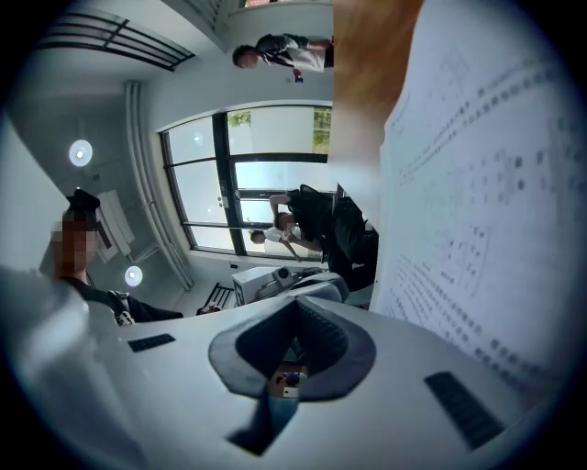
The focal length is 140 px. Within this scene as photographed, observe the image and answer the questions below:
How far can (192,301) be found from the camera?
3.71 m

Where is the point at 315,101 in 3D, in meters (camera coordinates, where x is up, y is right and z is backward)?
(2.162, 0.332, -1.824)

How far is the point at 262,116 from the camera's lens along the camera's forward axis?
7.153 ft

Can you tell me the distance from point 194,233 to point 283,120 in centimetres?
395.5

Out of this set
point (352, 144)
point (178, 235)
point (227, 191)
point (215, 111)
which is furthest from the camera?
point (178, 235)

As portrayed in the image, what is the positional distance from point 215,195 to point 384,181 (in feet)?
11.98

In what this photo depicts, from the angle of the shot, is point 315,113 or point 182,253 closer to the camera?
point 315,113

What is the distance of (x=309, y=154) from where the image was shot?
2460 millimetres

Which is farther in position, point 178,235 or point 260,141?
point 178,235

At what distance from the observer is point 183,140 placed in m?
2.40

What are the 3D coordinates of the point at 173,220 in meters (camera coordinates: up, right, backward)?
(0.259, -3.548, -3.273)

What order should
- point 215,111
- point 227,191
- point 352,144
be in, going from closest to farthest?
1. point 352,144
2. point 215,111
3. point 227,191

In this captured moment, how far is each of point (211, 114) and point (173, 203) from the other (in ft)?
8.71

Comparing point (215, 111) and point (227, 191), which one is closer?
point (215, 111)

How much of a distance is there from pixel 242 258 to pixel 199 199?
1995 mm

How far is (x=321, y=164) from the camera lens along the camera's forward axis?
2555mm

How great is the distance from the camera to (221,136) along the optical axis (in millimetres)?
2329

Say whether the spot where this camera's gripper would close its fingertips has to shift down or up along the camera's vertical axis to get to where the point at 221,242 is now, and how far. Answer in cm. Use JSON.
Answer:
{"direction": "down", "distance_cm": 33.9}

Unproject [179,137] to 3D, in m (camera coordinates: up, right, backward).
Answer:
(2.211, -2.774, -2.349)

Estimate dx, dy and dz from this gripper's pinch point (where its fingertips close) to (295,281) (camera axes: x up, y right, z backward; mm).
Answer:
(-28, 8, -103)

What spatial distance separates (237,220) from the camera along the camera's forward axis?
3294 mm

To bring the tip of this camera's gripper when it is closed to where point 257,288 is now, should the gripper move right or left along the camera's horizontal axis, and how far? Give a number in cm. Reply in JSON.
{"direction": "left", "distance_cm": 4.7}

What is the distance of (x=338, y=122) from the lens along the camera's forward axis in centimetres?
37.1

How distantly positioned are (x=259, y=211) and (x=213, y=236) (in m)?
1.77

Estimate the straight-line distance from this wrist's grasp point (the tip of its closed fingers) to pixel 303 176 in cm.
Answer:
284.3

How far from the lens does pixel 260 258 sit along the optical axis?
381.8 centimetres

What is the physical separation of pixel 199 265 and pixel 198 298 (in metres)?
1.15
